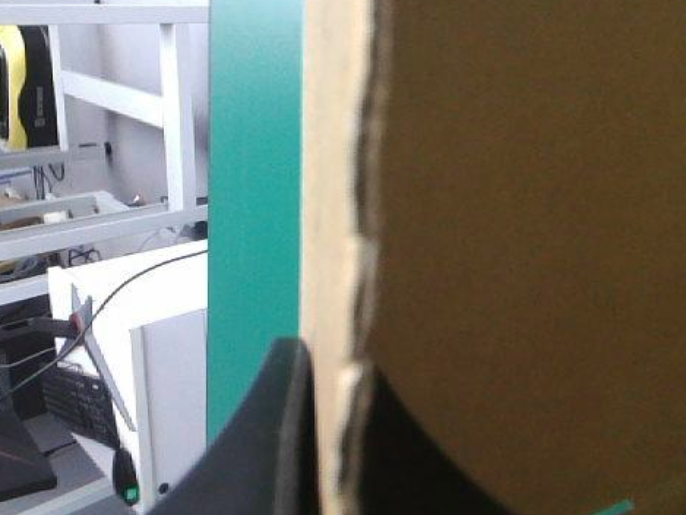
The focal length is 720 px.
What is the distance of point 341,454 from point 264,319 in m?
0.46

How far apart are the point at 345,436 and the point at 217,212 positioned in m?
0.50

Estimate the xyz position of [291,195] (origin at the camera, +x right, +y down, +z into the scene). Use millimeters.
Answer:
(-34, -42, 481)

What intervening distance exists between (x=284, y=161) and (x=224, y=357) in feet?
0.67

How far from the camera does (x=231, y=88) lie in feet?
1.70

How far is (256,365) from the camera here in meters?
0.56

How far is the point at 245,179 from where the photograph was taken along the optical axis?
1.727 ft

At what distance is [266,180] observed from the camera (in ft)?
1.65

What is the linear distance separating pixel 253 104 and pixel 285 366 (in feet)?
1.36

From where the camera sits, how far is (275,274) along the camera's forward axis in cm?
51.7

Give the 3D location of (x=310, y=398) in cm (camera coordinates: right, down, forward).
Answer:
(-0.4, 1.9, 9.9)

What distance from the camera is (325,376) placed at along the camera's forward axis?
0.10 metres

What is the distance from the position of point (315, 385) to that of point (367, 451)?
20 mm

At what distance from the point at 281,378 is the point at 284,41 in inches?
15.21

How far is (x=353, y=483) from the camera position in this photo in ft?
0.26

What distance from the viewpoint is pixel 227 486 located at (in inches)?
3.02

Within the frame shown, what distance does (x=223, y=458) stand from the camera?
82 millimetres

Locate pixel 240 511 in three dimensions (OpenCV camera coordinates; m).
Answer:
(-0.010, 0.024, 0.072)
